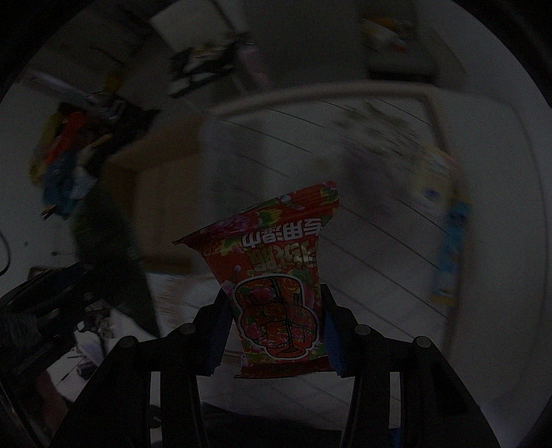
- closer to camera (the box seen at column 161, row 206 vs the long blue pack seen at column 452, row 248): The long blue pack.
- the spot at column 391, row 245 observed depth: 284 mm.
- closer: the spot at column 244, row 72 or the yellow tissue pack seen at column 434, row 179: The yellow tissue pack seen at column 434, row 179.
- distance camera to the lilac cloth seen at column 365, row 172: 304 mm.
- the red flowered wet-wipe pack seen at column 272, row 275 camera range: 100 mm.
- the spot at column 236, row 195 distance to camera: 371 mm.
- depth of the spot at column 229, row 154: 346 mm.
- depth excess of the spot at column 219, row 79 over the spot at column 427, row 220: 607 mm.
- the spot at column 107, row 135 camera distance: 1233 mm.
